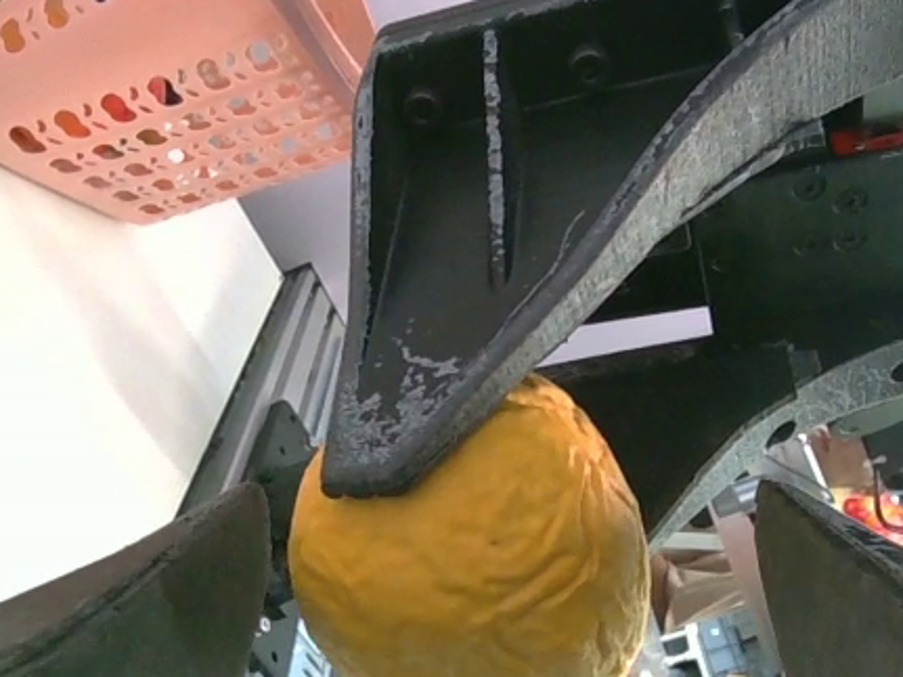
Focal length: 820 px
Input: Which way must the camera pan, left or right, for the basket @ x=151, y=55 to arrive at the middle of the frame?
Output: left
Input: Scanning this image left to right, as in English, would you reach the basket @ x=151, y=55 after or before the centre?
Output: before
